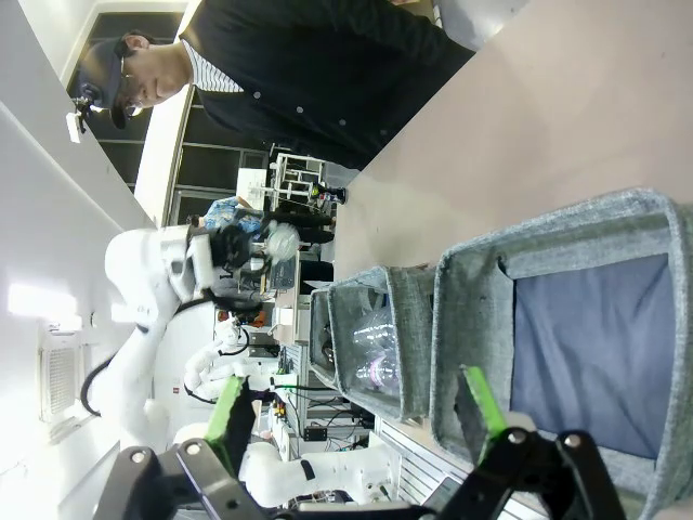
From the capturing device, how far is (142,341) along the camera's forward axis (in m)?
0.67

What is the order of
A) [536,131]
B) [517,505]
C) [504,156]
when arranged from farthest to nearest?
[517,505] → [504,156] → [536,131]

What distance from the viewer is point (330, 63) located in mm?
743

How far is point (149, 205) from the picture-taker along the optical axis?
5188 mm

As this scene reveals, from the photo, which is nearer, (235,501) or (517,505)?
(235,501)

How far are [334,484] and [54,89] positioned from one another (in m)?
3.04

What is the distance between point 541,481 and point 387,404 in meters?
0.52

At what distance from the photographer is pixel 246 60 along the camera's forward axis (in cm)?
70.4

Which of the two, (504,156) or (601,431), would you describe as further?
(504,156)

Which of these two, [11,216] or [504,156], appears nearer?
[504,156]

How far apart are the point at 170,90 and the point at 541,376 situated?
87.1cm

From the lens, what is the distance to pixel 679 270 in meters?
0.16

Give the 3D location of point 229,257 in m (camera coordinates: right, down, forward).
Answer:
(-0.203, -0.017, 0.649)

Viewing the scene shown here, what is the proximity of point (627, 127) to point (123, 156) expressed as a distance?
6123 millimetres

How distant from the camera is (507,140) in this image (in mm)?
443

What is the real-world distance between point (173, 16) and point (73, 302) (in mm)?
4535

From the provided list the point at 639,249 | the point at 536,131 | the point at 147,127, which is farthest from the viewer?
the point at 147,127

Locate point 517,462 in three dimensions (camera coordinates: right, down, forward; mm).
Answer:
(45, 52, 88)

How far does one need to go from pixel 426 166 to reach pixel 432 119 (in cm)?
8.6

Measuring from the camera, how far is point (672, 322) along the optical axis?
21.6cm

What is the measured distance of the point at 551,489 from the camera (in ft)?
0.28

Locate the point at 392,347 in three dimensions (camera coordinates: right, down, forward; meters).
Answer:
(0.087, 0.153, 0.735)

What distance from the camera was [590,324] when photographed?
303 millimetres
